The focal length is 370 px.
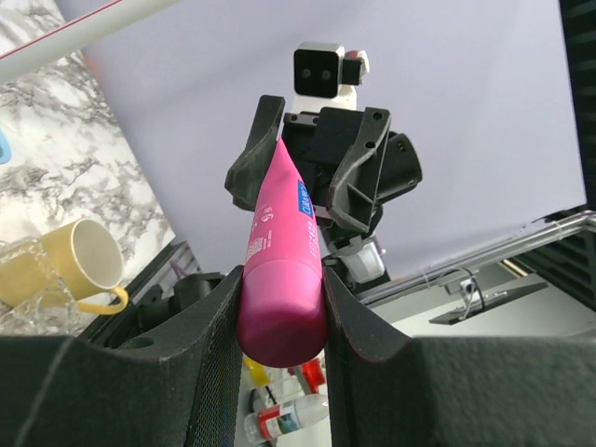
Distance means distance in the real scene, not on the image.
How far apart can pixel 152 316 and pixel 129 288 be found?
0.072 m

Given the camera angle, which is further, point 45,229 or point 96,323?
point 96,323

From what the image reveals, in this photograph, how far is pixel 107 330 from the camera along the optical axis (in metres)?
0.517

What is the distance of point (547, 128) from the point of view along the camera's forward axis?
0.821 m

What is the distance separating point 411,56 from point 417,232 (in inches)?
15.61

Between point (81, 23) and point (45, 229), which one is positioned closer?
point (81, 23)

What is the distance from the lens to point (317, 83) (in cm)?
32.6

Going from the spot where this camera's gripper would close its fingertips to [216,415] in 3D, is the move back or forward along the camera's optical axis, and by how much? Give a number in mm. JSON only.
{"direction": "back", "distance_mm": 57}

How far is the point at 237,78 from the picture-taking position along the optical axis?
78.9 centimetres

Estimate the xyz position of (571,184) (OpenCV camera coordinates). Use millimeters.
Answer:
(645, -103, 861)

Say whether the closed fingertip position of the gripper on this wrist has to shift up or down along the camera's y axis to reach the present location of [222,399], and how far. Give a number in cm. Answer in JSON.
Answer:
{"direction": "down", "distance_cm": 2.7}

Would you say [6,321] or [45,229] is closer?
[6,321]

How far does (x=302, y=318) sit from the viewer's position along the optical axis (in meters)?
0.105

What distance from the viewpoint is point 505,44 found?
0.771 meters

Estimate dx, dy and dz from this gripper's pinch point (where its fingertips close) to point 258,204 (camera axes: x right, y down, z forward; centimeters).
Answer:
(-1.3, -3.0, 2.3)

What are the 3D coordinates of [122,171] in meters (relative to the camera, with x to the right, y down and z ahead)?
(-0.358, -0.113, 0.727)

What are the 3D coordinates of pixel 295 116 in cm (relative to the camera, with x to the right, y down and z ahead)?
(-0.5, -10.0, 32.6)

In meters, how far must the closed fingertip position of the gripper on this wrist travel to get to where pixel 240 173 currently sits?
0.110

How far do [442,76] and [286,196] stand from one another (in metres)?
0.766

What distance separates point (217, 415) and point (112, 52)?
0.883 m

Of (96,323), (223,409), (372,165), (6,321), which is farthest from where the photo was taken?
(96,323)

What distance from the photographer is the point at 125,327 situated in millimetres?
548

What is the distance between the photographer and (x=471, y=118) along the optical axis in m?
0.813

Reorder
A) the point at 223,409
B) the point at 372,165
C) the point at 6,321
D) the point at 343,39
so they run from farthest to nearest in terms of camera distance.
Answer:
the point at 343,39 → the point at 6,321 → the point at 372,165 → the point at 223,409

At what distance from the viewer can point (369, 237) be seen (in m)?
0.458

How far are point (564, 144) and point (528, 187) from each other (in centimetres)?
12.1

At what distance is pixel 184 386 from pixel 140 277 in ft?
2.109
